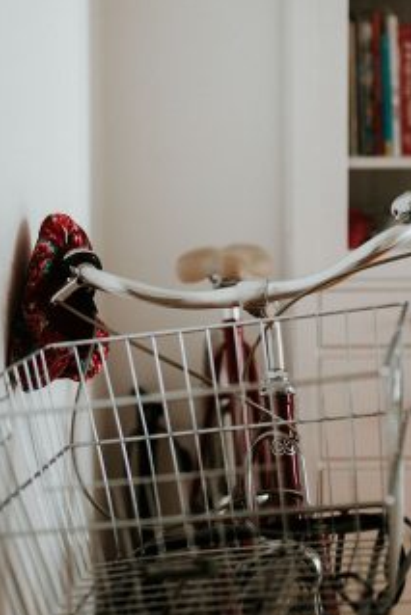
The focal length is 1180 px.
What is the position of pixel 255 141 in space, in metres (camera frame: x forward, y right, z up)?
(2.61, 0.11, 0.37)

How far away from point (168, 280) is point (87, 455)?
0.54 meters

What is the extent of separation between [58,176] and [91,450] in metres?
0.67

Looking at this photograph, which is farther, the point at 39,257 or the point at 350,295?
the point at 350,295

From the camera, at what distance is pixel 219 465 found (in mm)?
2369

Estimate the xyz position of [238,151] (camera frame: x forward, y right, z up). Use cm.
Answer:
(261, 7, 35)

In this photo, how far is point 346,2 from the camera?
2.23 meters

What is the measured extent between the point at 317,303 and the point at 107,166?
2.13 ft

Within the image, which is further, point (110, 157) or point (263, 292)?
point (110, 157)

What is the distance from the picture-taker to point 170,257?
263 cm

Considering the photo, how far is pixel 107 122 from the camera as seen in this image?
2.60m

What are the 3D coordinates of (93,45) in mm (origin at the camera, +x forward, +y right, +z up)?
(2430, -234, 546)

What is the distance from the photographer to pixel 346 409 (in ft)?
7.59

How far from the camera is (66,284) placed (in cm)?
138

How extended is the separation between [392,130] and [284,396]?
872mm

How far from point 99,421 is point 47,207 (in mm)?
909

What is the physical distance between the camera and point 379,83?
2294mm

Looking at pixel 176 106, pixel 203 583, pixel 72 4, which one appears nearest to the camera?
pixel 203 583

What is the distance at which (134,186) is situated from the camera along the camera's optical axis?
8.60ft

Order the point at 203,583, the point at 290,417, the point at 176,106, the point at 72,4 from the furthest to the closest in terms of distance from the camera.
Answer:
1. the point at 176,106
2. the point at 72,4
3. the point at 290,417
4. the point at 203,583

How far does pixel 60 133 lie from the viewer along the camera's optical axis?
6.13ft

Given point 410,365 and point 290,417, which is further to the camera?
point 410,365

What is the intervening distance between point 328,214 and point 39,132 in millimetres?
791
